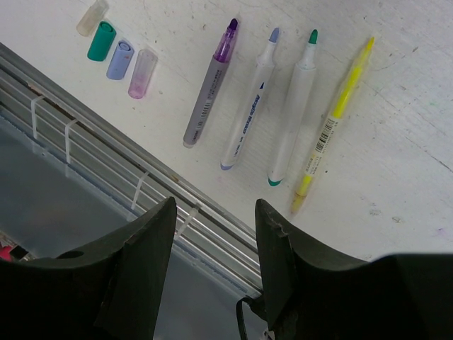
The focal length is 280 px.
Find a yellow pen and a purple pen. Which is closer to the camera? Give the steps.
Yellow pen: pixel (350, 85), depth ≈ 15.7 cm
Purple pen: pixel (219, 64), depth ≈ 17.8 cm
Depths: 15.7 < 17.8
Closer: yellow pen
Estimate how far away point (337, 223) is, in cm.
22.6
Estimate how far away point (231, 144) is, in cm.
21.0
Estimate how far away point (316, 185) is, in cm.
21.4
